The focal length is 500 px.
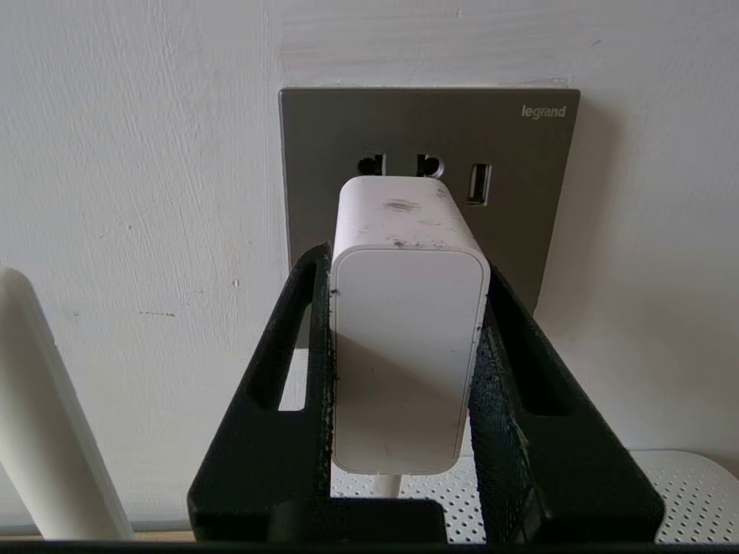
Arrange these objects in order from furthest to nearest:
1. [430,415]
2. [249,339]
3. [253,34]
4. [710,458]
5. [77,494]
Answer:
[710,458]
[249,339]
[253,34]
[430,415]
[77,494]

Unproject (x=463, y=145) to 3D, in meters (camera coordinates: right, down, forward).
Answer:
(0.027, -0.038, 0.145)

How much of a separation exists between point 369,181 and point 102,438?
16.0 cm

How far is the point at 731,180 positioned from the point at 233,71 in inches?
6.20

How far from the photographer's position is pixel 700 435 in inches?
8.60

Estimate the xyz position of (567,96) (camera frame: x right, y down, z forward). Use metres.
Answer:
(0.055, -0.050, 0.141)

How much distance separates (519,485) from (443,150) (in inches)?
3.84

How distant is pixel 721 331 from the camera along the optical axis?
0.629 ft

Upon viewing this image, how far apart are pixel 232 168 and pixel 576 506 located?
127 millimetres

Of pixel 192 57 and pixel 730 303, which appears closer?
pixel 192 57

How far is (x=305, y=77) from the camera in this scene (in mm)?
141

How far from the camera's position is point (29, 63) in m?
0.13

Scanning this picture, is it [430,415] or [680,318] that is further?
[680,318]

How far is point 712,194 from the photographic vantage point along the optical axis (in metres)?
0.17

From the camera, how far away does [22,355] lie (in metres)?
0.07

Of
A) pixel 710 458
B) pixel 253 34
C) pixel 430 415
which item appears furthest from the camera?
pixel 710 458

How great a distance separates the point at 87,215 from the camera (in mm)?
156

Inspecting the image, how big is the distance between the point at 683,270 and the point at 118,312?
0.20m

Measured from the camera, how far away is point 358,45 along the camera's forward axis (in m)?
0.14

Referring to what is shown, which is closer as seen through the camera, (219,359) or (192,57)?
(192,57)

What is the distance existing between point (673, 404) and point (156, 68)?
22.7 centimetres

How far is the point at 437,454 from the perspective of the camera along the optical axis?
0.12 m

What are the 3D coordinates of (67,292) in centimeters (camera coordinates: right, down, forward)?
(-10.5, 0.5, 16.8)
